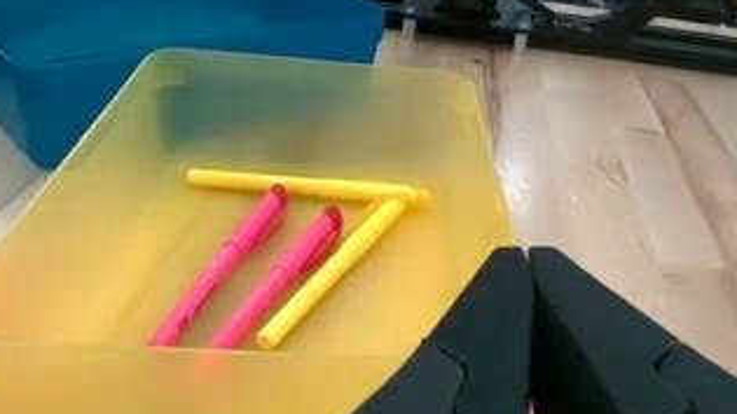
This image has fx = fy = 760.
Prompt: Estimate the camera's range to the spot at pixel (127,24). Use a full sentence.
Response: The spot at pixel (127,24) has a depth from the camera of 24.4 in.

Prompt: The spot at pixel (520,375) further away than the spot at pixel (398,314)? Return a boolean.
Response: false

Prompt: Based on this photo, what's the distance between the spot at pixel (251,319) and the spot at pixel (707,171)? Use a full sentence.
Response: The 3D distance between the spot at pixel (251,319) and the spot at pixel (707,171) comes to 13.8 in.

Prompt: Looking at this photo, what's the depth of the spot at pixel (251,319)? Use a full sentence.
Response: Looking through the camera, the spot at pixel (251,319) is about 13.5 in away.

